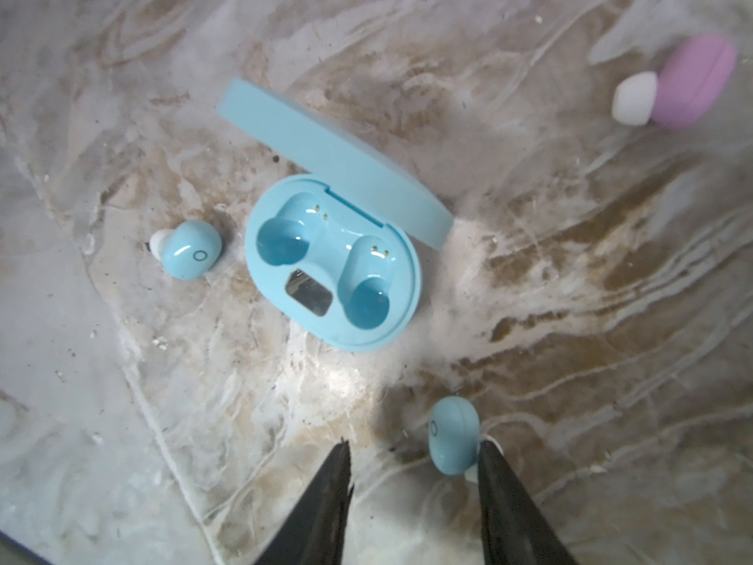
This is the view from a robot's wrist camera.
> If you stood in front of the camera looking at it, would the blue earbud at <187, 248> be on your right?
yes
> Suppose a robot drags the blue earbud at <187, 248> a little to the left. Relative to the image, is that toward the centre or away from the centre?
away from the centre
